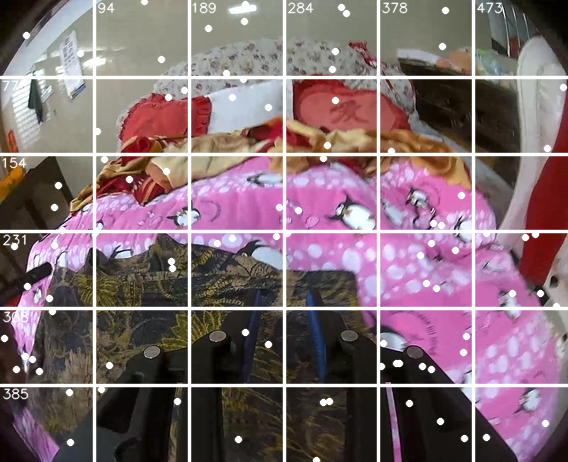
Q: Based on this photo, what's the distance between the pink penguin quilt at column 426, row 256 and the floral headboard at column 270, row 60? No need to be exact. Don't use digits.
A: Eighty-two centimetres.
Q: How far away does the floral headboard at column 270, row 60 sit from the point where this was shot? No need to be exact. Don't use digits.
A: Sixty-one centimetres.
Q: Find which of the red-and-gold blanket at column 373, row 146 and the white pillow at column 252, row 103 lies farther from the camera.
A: The white pillow.
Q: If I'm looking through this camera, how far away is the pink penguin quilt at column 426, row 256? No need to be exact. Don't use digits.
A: Eighteen centimetres.
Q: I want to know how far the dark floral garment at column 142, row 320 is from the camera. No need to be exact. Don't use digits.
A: Seventeen centimetres.
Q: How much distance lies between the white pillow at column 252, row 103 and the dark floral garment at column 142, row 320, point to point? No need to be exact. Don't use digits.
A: Sixty-eight centimetres.
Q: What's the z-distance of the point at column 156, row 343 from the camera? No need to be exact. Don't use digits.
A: Fifteen centimetres.
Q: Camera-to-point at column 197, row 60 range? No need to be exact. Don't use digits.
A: Fifty-nine centimetres.
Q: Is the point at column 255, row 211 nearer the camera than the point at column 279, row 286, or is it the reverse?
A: The point at column 279, row 286.
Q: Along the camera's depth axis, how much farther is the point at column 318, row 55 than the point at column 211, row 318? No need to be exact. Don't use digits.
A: Forty-five centimetres.
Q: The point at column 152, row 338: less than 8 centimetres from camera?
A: No.
